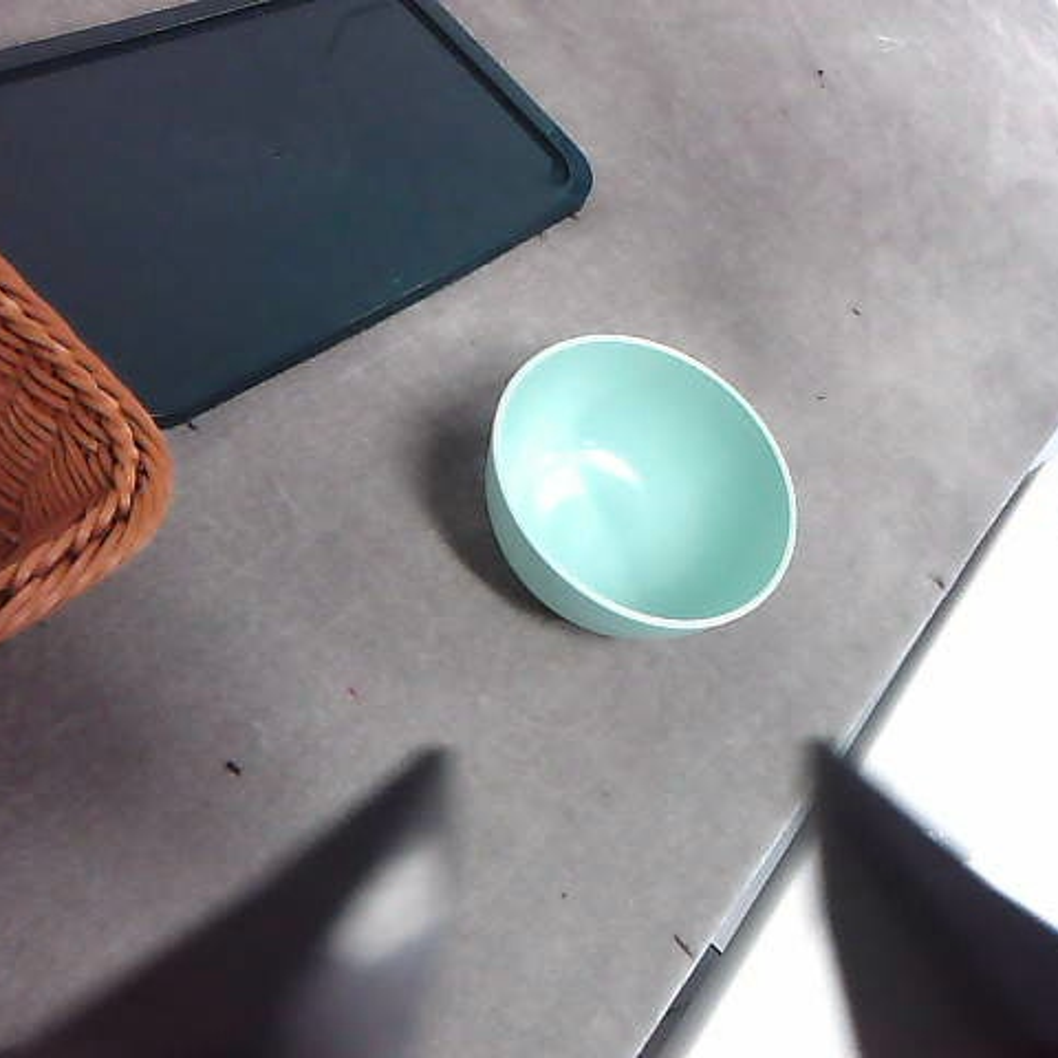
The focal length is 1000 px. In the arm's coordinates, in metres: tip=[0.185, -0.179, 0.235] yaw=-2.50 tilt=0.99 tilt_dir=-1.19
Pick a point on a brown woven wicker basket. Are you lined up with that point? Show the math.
Brown woven wicker basket: pixel (38, 463)
Spot straight below the gripper: (369, 1019)
Gap right in the picture ≈ -0.120 m
Gap up in the picture ≈ 0.133 m
Picture right, in the arm's axes = (cos(yaw), sin(yaw)) = (cos(-2.50), sin(-2.50)) = (-0.801, -0.598)
Picture up, in the arm's axes = (-sin(yaw), cos(yaw)) = (0.598, -0.801)
Move = gap right × picture right + gap up × picture up = -0.120 × (-0.801, -0.598) + 0.133 × (0.598, -0.801) = (0.176, -0.035) m
New position = tip + move = (0.185, -0.179) + (0.176, -0.035) = (0.361, -0.214) m
Distance to move = √(0.176² + (-0.035)²) = 0.179 m
Lined up (within 0.02 m)? 0.179 ≥ 0.02, so no
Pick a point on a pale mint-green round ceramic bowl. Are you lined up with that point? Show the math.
Pale mint-green round ceramic bowl: pixel (642, 501)
Spot straight below the gripper: (369, 1019)
Gap right in the picture ≈ 0.081 m
Gap up in the picture ≈ 0.193 m
Picture right, in the arm's axes = (cos(yaw), sin(yaw)) = (cos(-2.50), sin(-2.50)) = (-0.801, -0.598)
Picture up, in the arm's axes = (-sin(yaw), cos(yaw)) = (0.598, -0.801)
Move = gap right × picture right + gap up × picture up = 0.081 × (-0.801, -0.598) + 0.193 × (0.598, -0.801) = (0.051, -0.203) m
New position = tip + move = (0.185, -0.179) + (0.051, -0.203) = (0.236, -0.382) m
Distance to move = √(0.051² + (-0.203)²) = 0.209 m
Lined up (within 0.02 m)? 0.209 ≥ 0.02, so no
